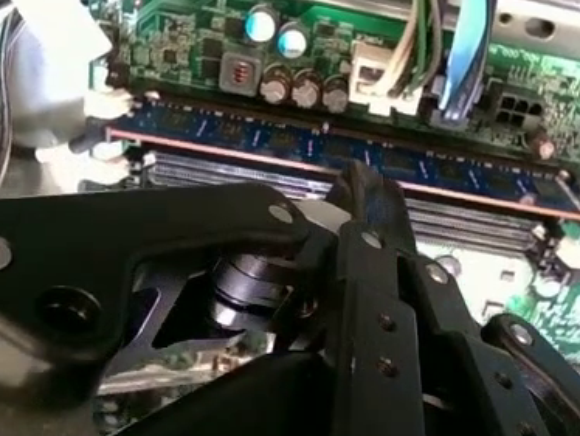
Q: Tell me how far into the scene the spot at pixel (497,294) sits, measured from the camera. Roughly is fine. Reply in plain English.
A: From the viewpoint of this photo, the spot at pixel (497,294) is 218 millimetres away.
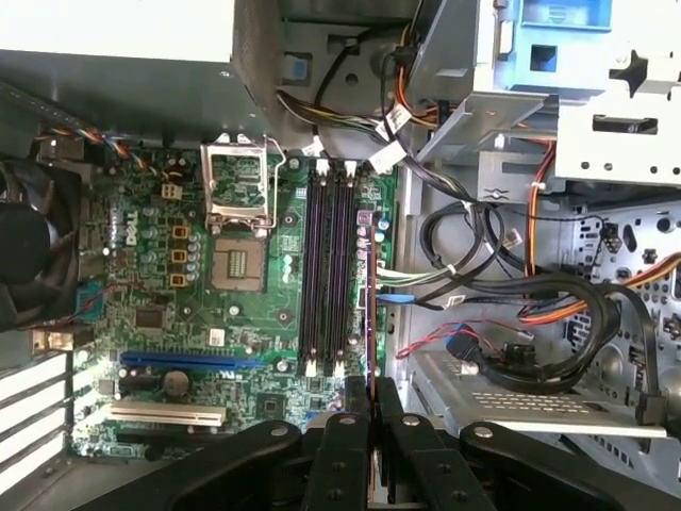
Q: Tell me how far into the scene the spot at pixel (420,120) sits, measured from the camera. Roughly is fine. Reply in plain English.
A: From the viewpoint of this photo, the spot at pixel (420,120) is 302 millimetres away.
